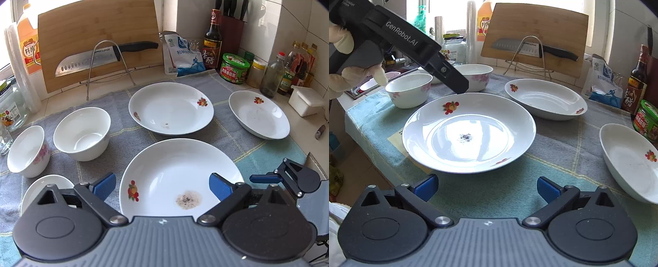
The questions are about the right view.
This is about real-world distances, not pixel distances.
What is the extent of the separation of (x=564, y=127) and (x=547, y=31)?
0.36 meters

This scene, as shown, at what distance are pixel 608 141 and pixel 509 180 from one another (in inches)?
7.61

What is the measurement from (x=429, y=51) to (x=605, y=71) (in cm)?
50.7

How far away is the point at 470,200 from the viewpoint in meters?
0.15

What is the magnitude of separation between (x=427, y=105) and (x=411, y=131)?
0.06m

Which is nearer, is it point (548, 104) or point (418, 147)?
point (418, 147)

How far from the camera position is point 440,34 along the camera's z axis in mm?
556

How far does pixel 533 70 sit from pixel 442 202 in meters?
0.55

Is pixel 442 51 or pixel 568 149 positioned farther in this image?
pixel 442 51

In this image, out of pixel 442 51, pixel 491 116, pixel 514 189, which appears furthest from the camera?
pixel 442 51

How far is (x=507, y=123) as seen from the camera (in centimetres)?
23.7

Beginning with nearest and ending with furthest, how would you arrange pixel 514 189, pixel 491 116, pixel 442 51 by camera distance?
pixel 514 189 < pixel 491 116 < pixel 442 51

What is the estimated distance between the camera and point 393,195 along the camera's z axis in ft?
0.25

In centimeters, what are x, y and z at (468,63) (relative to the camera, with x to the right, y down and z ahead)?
(-8.4, -32.8, 58.7)

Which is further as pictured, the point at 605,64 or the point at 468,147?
the point at 605,64

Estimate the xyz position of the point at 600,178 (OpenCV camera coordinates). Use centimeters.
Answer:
(15.3, 5.0, 16.4)

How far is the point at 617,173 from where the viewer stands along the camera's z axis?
0.13 metres

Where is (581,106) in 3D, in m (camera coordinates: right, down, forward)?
(0.197, -0.074, 0.275)

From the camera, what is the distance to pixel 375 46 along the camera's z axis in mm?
103

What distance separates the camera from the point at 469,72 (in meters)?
0.39

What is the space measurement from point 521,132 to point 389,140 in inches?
8.19

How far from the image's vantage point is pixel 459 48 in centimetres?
54.9

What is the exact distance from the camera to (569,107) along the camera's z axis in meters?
0.30
